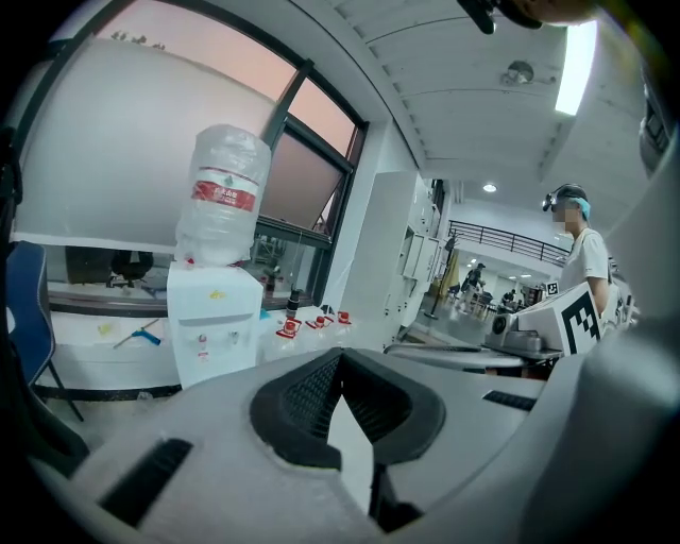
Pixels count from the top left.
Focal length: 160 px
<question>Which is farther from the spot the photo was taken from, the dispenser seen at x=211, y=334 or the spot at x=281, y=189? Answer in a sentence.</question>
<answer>Of the two, the dispenser seen at x=211, y=334 and the spot at x=281, y=189, the farther is the spot at x=281, y=189.</answer>
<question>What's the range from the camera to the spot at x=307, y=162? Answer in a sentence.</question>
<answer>The distance between the camera and the spot at x=307, y=162 comes out to 1.25 metres.</answer>
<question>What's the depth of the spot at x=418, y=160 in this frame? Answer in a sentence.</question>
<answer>The distance from the camera to the spot at x=418, y=160 is 2.10 metres.</answer>
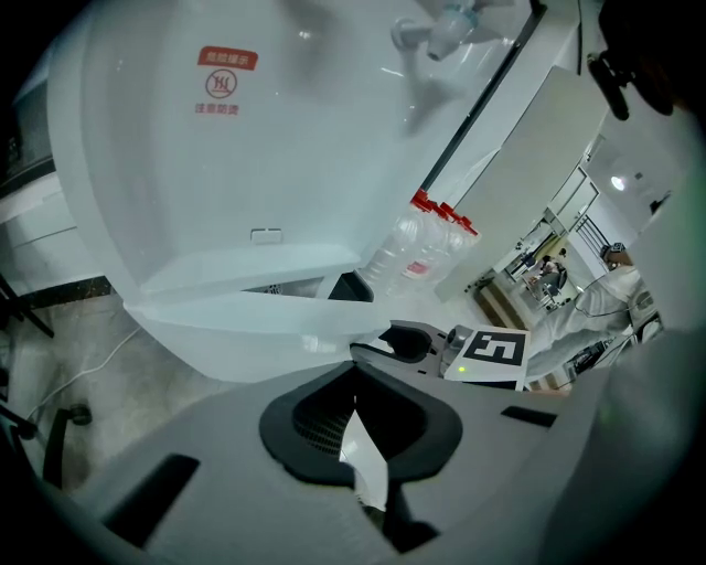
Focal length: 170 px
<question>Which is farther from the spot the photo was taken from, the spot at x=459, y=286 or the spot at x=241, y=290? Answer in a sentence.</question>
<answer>Of the two, the spot at x=459, y=286 and the spot at x=241, y=290, the farther is the spot at x=459, y=286.</answer>
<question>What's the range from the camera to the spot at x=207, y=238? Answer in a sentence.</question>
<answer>The distance between the camera and the spot at x=207, y=238 comes out to 0.12 metres.</answer>
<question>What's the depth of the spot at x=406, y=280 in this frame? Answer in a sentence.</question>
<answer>The distance from the camera to the spot at x=406, y=280 is 0.82 metres.</answer>
